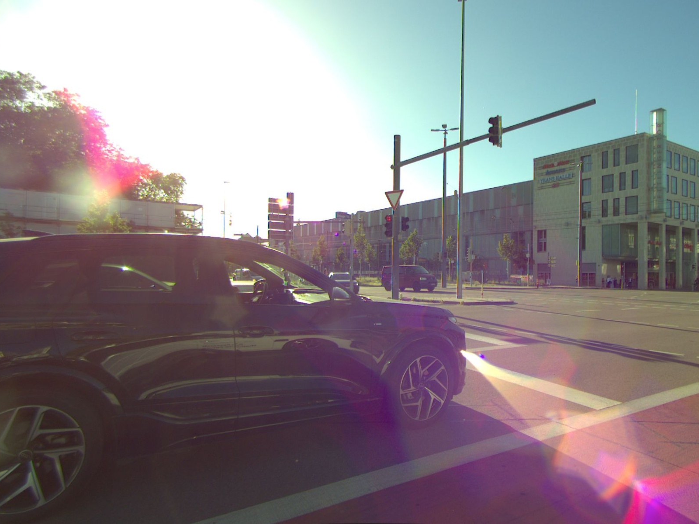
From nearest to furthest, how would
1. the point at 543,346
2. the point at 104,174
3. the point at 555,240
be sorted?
the point at 543,346 < the point at 104,174 < the point at 555,240

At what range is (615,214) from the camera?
60.6 metres

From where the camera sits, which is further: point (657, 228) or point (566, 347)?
point (657, 228)

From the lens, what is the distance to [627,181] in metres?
59.4

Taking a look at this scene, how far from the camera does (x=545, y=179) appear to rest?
70208 mm

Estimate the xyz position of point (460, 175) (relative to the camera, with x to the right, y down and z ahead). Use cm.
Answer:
(510, -381, 1958)

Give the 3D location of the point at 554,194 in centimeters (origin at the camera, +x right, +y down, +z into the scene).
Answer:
(3365, -1057, 6888)

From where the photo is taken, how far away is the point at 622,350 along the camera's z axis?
24.3ft

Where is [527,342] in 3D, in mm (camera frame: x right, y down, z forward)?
(3432, 1491, 8088)

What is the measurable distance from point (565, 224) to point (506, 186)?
13.8 metres

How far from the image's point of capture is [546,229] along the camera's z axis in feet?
229

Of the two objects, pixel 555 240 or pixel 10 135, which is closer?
pixel 10 135

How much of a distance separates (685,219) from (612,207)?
14.3 meters

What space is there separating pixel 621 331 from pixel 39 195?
157ft

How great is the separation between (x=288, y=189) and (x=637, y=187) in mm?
51628

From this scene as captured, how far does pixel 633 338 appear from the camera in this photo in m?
8.58

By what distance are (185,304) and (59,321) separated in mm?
714

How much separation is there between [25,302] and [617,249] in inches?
2795

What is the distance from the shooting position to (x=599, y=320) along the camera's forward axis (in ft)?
37.9

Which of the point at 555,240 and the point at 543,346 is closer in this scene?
the point at 543,346

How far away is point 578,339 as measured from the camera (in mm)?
8402

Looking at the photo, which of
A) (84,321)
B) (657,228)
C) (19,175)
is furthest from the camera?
(657,228)

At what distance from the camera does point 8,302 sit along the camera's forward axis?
2.70 metres
